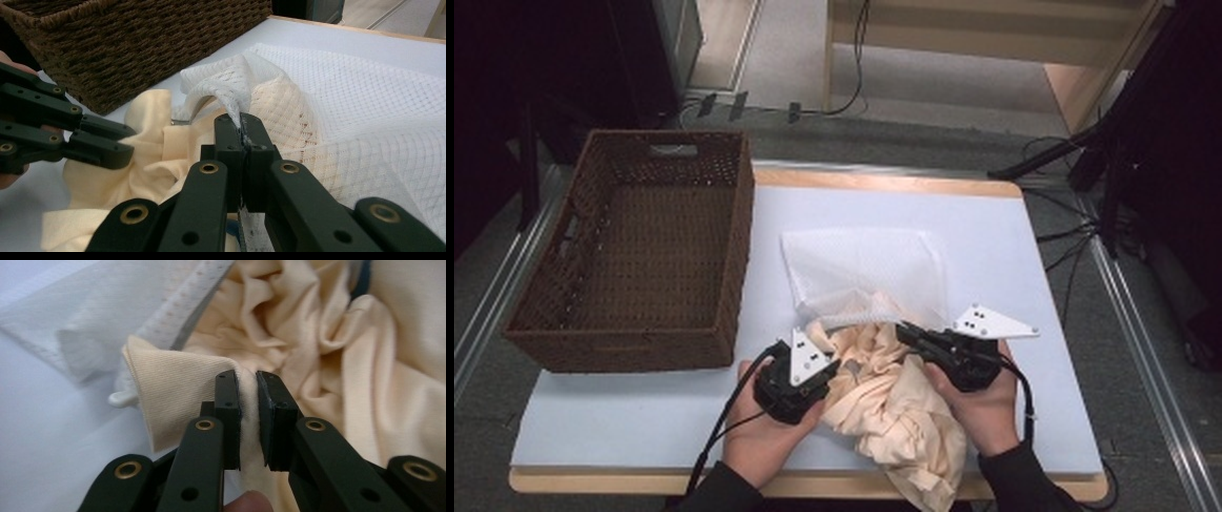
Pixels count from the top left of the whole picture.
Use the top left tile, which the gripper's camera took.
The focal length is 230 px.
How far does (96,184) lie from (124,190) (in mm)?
21

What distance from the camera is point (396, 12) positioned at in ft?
5.410

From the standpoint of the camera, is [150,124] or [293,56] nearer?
[150,124]

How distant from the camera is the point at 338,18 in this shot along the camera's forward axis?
1.627 metres

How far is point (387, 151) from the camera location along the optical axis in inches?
6.87

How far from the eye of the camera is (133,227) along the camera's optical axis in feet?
0.173

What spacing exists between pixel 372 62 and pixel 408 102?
0.081m

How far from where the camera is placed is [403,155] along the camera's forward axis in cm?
17.2

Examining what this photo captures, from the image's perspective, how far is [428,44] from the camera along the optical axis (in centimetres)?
29.7

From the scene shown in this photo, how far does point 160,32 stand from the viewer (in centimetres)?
29.9

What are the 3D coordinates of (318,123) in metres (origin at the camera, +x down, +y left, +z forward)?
(-0.002, -0.092, 0.221)

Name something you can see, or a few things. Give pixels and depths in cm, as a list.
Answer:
- basket wall [132,47]: 28.3 cm
- cloth [147,162]: 17.1 cm

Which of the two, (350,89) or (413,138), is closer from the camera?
(413,138)

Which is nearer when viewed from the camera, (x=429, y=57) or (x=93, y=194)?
(x=93, y=194)

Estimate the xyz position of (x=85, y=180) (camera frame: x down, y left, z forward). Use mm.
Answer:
(42, 102, 170)

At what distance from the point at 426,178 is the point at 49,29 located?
347 millimetres

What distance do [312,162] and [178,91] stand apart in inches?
8.08

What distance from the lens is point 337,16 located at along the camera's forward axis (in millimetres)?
1604
